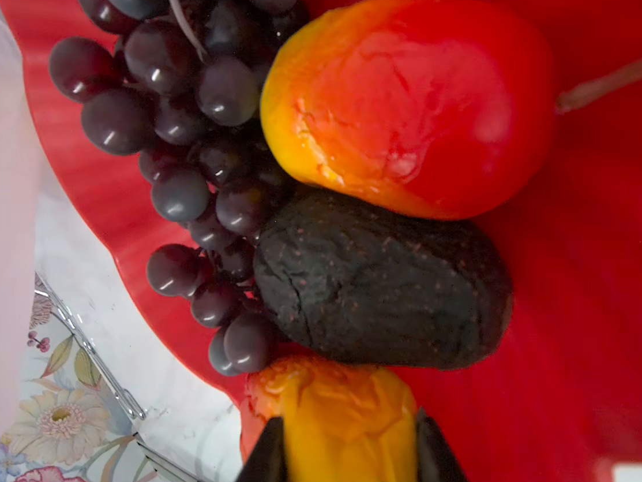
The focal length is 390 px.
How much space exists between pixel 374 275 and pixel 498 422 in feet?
0.21

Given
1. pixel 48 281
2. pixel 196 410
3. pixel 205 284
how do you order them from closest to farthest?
1. pixel 205 284
2. pixel 196 410
3. pixel 48 281

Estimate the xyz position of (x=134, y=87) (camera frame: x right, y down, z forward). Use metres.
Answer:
(-0.057, -0.045, 0.121)

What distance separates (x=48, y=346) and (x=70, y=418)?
0.377 feet

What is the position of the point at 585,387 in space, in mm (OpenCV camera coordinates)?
(60, 31, 85)

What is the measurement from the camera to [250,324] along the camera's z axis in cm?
12.0

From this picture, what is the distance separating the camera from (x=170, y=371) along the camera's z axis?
0.41 metres

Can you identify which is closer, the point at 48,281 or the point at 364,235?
the point at 364,235

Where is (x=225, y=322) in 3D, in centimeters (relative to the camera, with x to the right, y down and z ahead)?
(-3.1, 2.5, 13.3)

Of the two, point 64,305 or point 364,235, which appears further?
point 64,305

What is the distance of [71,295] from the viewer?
21.02 inches

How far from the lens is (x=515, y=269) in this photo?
10.6 cm

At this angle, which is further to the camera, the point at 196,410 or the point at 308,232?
the point at 196,410

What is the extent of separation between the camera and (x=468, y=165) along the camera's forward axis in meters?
0.07

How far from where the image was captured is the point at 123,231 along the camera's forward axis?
20.2 cm

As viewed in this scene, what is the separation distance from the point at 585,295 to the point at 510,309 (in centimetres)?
1.8

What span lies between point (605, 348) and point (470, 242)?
0.119 feet

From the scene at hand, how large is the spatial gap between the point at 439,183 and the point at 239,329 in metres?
0.07

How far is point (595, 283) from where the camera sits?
84 millimetres

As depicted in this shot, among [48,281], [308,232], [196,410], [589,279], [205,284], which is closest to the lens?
[589,279]

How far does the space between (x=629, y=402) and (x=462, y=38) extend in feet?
0.24

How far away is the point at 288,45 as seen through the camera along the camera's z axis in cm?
9.3

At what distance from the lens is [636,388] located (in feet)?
0.24
